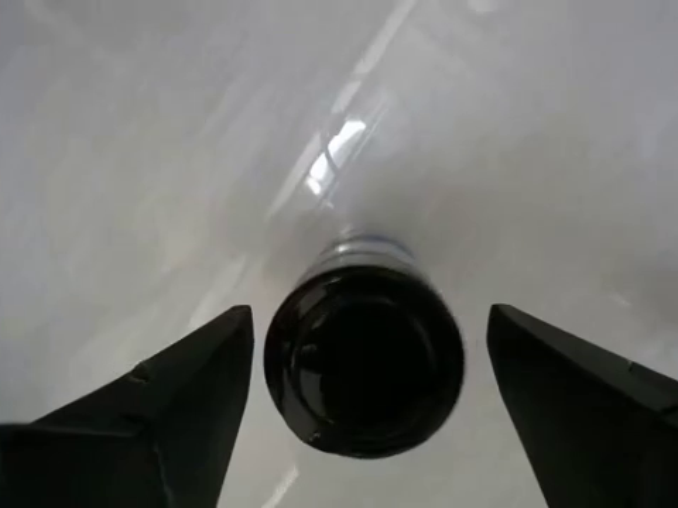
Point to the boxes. I can't tell, because I don't see any boxes.
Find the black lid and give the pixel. (362,360)
